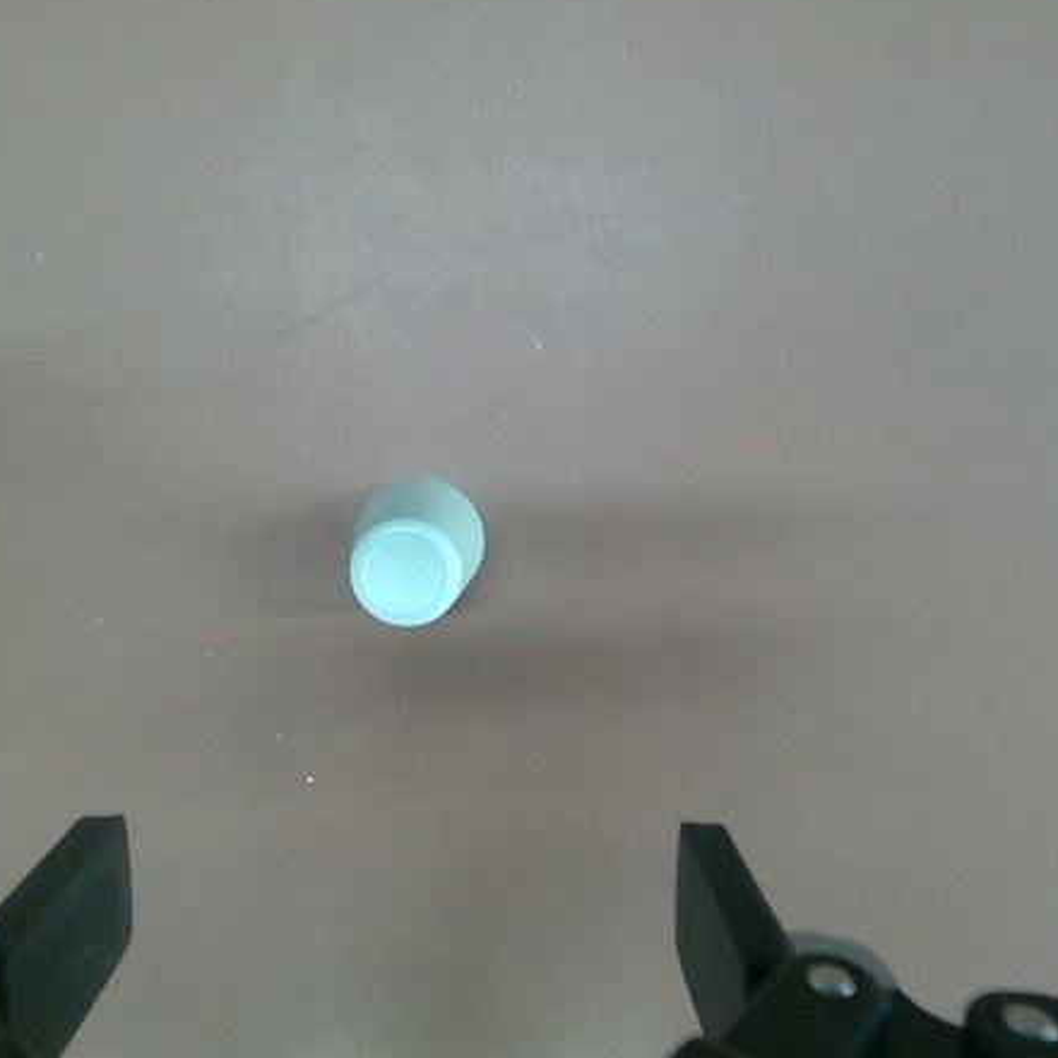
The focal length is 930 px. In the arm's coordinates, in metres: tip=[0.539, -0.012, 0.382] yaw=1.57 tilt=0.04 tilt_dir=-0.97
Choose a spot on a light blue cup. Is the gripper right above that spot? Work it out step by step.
Light blue cup: pixel (417, 549)
Where the gripper would land: (473, 522)
Error right in the image ≈ -0.026 m
Error up in the image ≈ -0.004 m
Image right, in the arm's axes = (cos(yaw), sin(yaw)) = (cos(1.57), sin(1.57)) = (0.001, 1.000)
Image up, in the arm's axes = (-sin(yaw), cos(yaw)) = (-1.000, 0.001)
Move = error right × image right + error up × image up = -0.026 × (0.001, 1.000) + (-0.004) × (-1.000, 0.001) = (0.004, -0.026) m
Target = tip + move = (0.539, -0.012) + (0.004, -0.026) = (0.543, -0.038) m
Distance to move = √(0.004² + (-0.026)²) = 0.026 m
Lined up (within 0.02 m)? 0.026 ≥ 0.02, so no
